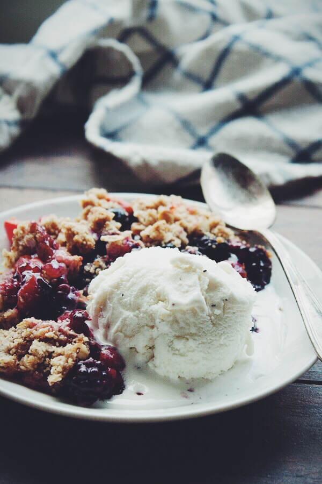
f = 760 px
- the blackberry located at 93,382 width: 2 cm
- the scoop of vanilla ice cream located at 173,311 width (real): 6 cm
- the spoon bowl located at 236,193 z-depth: 37 cm
- 3D distance between the spoon bowl located at 236,193 and the scoop of vanilla ice cream located at 173,311: 11 cm
